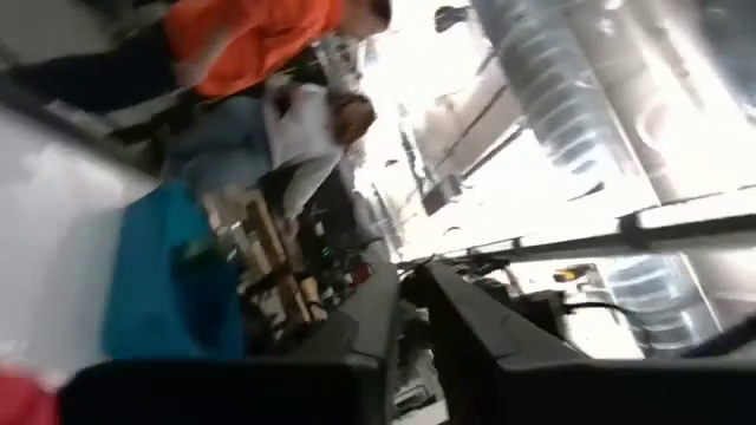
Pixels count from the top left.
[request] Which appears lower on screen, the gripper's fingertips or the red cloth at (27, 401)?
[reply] the red cloth at (27, 401)
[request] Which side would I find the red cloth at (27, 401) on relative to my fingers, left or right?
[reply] left
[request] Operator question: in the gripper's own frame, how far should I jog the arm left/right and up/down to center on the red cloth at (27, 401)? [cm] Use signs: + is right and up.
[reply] [-23.1, -13.4]
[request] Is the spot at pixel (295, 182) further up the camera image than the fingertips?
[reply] yes
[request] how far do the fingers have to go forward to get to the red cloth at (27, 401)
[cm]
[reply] 8.6
